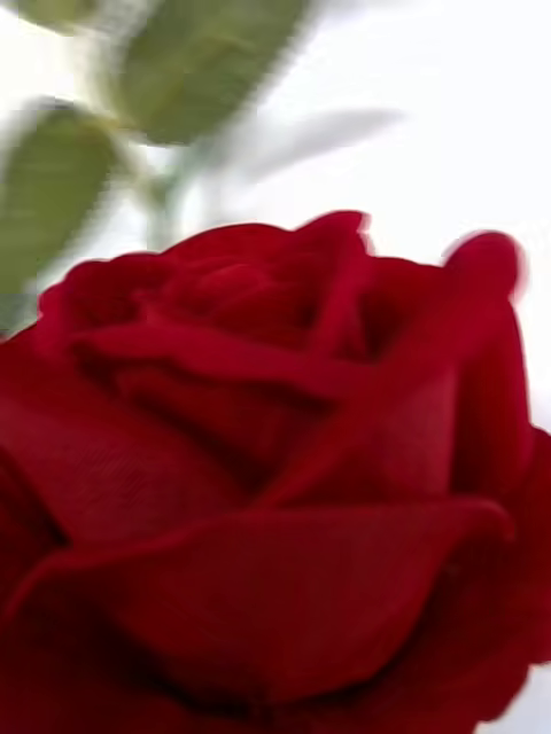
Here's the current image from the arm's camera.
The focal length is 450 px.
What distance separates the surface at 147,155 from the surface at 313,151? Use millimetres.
Looks like 66 millimetres.
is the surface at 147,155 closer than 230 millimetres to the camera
Yes
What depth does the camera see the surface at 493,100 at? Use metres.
Looks like 0.120 metres.
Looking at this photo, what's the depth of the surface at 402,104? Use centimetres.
I'd estimate 12.9 centimetres.
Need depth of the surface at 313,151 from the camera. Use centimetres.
Somewhere near 14.2 centimetres.
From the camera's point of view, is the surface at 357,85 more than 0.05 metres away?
Yes
